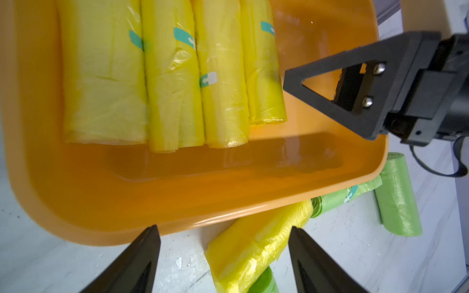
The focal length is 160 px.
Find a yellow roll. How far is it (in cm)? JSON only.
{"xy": [217, 14], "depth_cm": 14.9}
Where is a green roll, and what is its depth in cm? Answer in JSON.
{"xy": [394, 193], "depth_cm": 28.3}
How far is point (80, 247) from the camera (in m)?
0.15
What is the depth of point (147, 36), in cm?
13.7
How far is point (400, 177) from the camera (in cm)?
27.8
